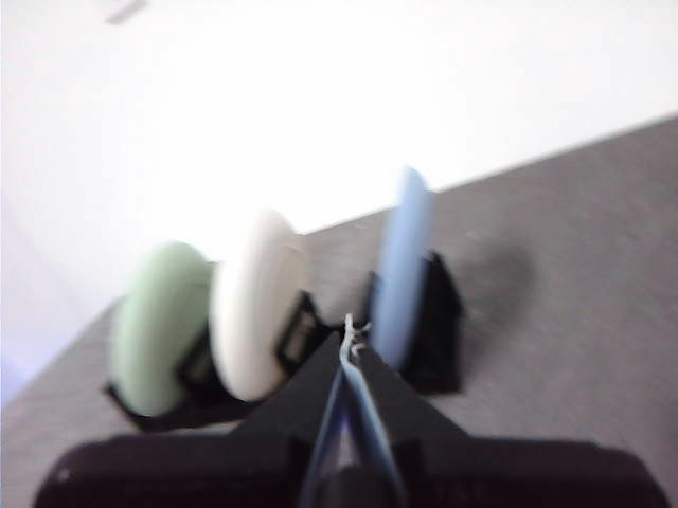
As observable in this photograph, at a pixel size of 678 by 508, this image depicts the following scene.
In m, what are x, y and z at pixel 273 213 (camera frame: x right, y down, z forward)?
(-0.076, -0.041, 0.493)

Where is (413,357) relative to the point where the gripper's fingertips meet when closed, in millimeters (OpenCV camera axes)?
(58, 67, 287)

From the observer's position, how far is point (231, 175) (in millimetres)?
896

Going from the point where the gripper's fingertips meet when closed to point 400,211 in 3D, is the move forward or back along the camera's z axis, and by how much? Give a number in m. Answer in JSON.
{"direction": "forward", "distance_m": 0.234}

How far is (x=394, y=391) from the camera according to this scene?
0.10 meters

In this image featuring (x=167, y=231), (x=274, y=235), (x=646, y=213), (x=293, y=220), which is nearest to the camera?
(x=274, y=235)

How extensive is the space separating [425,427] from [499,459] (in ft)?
0.09

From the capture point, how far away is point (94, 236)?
1055 millimetres

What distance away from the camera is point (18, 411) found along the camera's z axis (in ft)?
2.65

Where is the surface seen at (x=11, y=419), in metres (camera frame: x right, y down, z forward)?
(-0.557, 0.278, 0.791)

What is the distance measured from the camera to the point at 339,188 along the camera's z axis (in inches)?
33.99

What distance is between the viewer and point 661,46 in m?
0.62

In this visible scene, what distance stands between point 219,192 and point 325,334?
470 mm

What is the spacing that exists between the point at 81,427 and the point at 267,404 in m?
0.72

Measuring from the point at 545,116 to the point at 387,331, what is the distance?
1.651 ft

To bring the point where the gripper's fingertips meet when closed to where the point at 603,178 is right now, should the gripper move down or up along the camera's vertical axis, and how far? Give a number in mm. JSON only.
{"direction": "up", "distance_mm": 122}

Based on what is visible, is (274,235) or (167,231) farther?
(167,231)

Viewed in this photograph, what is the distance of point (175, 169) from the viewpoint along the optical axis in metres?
0.92

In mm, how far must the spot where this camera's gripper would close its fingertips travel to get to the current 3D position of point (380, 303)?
222

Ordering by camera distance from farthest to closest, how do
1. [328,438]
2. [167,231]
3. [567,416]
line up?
[167,231] > [567,416] > [328,438]

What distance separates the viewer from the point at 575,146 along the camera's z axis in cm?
72.0

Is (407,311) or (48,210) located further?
(48,210)

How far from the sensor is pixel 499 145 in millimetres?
748

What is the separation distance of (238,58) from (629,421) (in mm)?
715

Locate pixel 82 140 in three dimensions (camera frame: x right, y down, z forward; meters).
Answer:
(-0.511, -0.217, 0.925)

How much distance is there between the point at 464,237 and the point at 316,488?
1.947ft

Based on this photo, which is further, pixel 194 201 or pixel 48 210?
pixel 48 210
